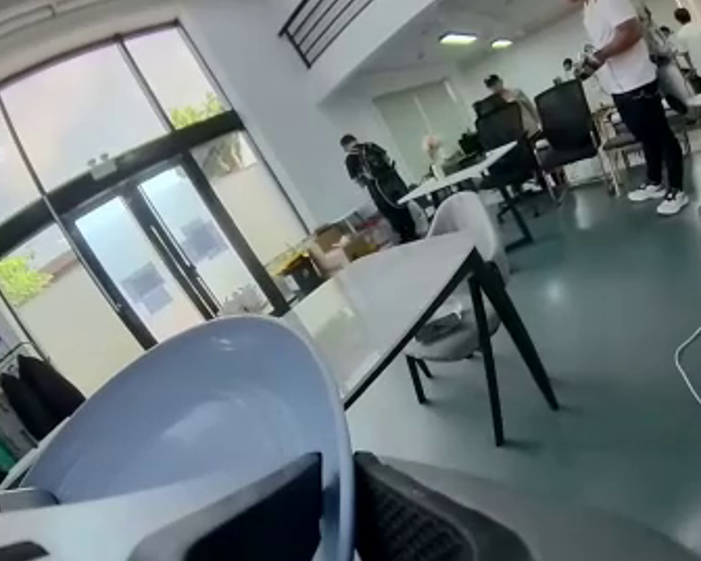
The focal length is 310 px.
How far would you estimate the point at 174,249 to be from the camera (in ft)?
10.61

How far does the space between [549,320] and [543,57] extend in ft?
19.87

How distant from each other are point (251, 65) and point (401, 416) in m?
4.63

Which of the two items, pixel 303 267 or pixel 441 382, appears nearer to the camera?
pixel 441 382

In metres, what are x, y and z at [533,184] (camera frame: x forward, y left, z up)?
(3.254, -2.069, 1.108)

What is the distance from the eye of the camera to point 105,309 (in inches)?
107.60

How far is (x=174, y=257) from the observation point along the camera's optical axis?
3.23 meters

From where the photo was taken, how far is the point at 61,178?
2.53m

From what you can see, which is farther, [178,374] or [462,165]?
[462,165]

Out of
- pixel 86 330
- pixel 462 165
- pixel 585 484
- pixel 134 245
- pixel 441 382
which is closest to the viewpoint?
pixel 585 484

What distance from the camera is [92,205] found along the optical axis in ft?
8.98

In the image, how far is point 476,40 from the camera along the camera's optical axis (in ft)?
15.33

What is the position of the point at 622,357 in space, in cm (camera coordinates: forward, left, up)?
(97.8, -105.3, -28.2)

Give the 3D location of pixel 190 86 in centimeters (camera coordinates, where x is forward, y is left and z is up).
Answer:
(353.7, 206.9, 258.2)

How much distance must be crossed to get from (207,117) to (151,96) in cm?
75.1

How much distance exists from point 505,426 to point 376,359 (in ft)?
2.69

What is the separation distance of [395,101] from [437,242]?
5496 mm

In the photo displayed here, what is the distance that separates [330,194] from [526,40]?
4.88 m

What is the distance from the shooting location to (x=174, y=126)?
11.023ft

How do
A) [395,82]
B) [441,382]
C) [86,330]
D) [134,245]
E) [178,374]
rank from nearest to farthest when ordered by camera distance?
[178,374] → [441,382] → [86,330] → [134,245] → [395,82]

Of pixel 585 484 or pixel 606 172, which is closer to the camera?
pixel 585 484

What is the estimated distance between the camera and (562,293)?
152.1 centimetres

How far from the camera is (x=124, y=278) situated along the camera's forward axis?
2.90m
